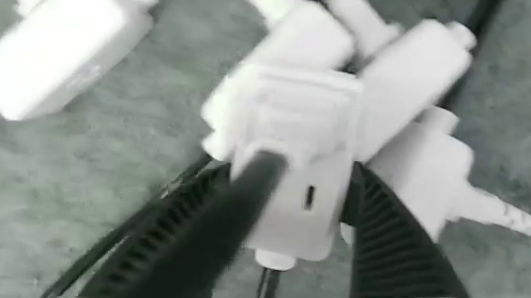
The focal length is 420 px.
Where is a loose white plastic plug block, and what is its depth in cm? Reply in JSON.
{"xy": [68, 52], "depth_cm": 12.6}
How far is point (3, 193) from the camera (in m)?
0.161
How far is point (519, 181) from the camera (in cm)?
16.4
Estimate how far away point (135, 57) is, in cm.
15.4
